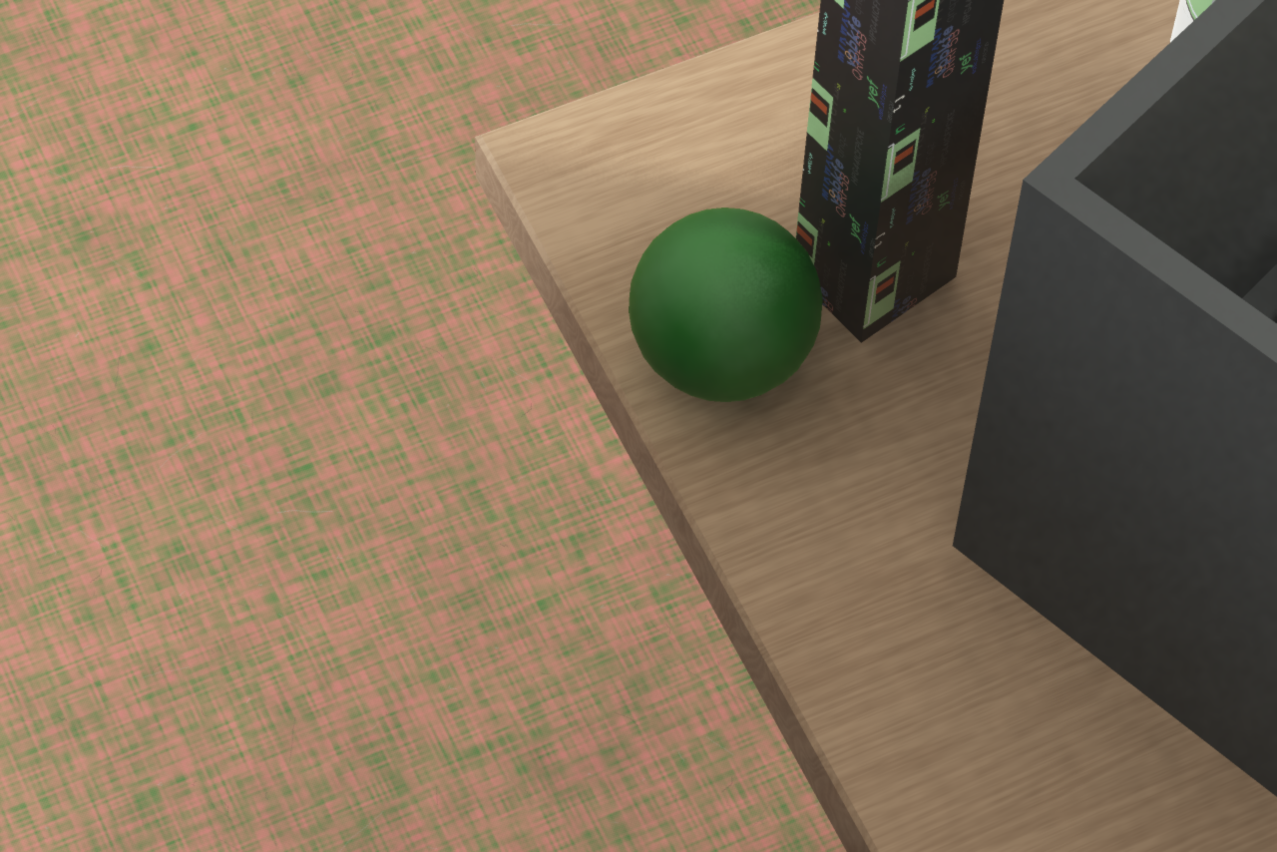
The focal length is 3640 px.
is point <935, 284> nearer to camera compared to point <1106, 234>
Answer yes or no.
No

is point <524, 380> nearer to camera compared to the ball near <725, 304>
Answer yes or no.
No

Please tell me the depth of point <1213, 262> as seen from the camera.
The depth is 128 centimetres.

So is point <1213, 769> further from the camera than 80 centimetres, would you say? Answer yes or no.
Yes

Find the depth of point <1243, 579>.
About 116 centimetres from the camera.

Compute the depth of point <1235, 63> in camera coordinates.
Somewhere near 116 centimetres.

